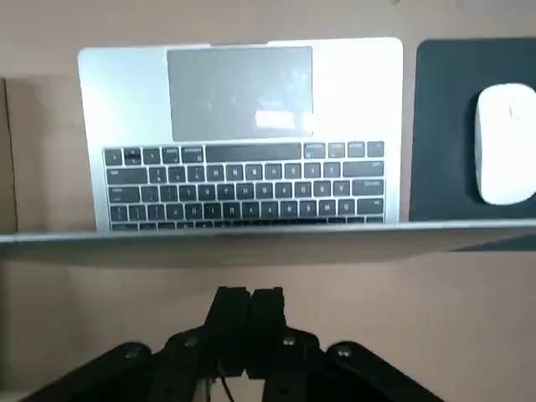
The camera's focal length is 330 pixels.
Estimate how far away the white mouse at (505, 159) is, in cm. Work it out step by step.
Actual span ≈ 11.3 cm
Opposite edges: (505, 84), (505, 204)
Apparent span = 204 - 84 = 120 px
Distance from the camera = focal length · actual span / apparent span = 330 · 11.3 / 120 = 31.1 cm
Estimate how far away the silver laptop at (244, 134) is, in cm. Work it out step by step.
Actual span ≈ 30.7 cm
Opposite edges: (87, 139), (401, 130)
Apparent span = √((401 - 87)² + (139 - 130)²) = 314 px
Distance from the camera = focal length · actual span / apparent span = 330 · 30.7 / 314 = 32.3 cm
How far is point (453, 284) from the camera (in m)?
0.339
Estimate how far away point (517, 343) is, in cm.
34.7
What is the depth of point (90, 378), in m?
0.085
